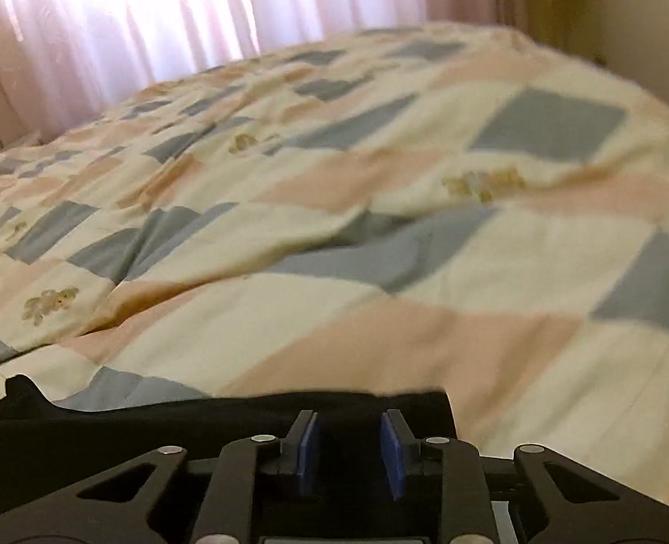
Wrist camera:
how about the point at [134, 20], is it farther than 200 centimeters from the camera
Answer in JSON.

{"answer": false}

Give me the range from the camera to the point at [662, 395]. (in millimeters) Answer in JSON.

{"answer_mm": 192}

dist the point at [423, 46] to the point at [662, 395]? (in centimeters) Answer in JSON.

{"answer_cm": 88.6}

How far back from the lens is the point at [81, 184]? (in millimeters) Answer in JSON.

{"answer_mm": 628}

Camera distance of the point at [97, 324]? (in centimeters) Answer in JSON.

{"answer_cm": 36.7}

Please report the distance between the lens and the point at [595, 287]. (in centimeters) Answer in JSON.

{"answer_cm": 26.3}

